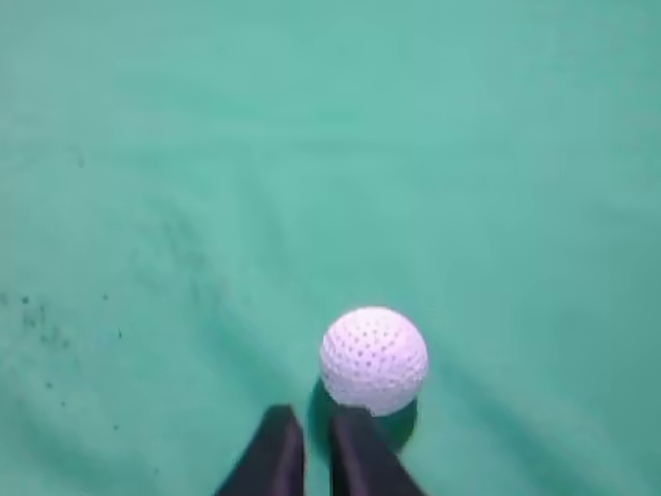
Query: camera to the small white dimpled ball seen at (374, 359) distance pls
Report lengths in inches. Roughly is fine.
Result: roughly 11 in
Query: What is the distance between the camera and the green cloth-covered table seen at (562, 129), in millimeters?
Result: roughly 364 mm
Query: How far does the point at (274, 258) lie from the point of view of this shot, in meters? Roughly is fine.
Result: roughly 0.34 m
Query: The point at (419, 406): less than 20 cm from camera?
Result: no
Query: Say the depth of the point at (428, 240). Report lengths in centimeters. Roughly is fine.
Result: roughly 34 cm
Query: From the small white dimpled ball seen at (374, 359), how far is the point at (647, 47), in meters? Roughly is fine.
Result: roughly 0.23 m
